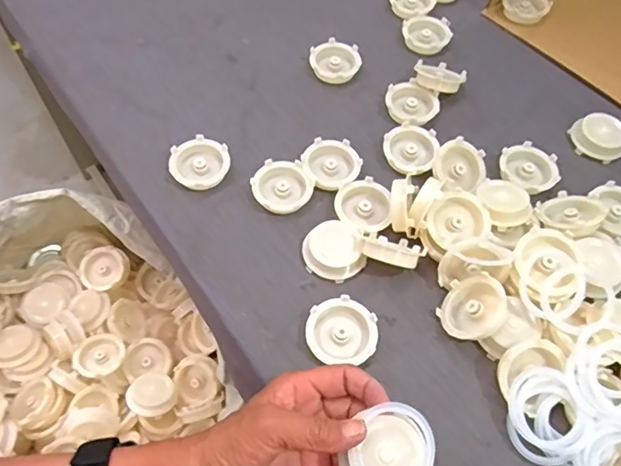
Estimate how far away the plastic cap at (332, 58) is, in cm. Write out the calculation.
Endpoints: (308, 60), (362, 60)
True size ≈ 6.3 cm
Size in the image = 362 − 308 = 54 px
Focal length ≈ 510 px
Distance = focal length × true size ÷ size in the image = 510 × 6.3 ÷ 54 = 59.5 cm
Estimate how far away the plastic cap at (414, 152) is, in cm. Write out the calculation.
Endpoints: (382, 146), (440, 146)
True size ≈ 6.0 cm
Size in the image = 440 − 382 = 58 px
Distance = focal length × true size ÷ size in the image = 510 × 6.0 ÷ 58 = 52.8 cm
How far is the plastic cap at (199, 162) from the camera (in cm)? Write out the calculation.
Endpoints: (168, 163), (230, 163)
True size ≈ 6.3 cm
Size in the image = 230 − 168 = 62 px
Distance = focal length × true size ÷ size in the image = 510 × 6.3 ÷ 62 = 51.8 cm
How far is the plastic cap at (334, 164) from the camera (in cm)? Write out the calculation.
Endpoints: (316, 138), (347, 183)
True size ≈ 5.6 cm
Size in the image = √((347 − 316)² + (183 − 138)²) = 55 px
Distance = focal length × true size ÷ size in the image = 510 × 5.6 ÷ 55 = 51.9 cm
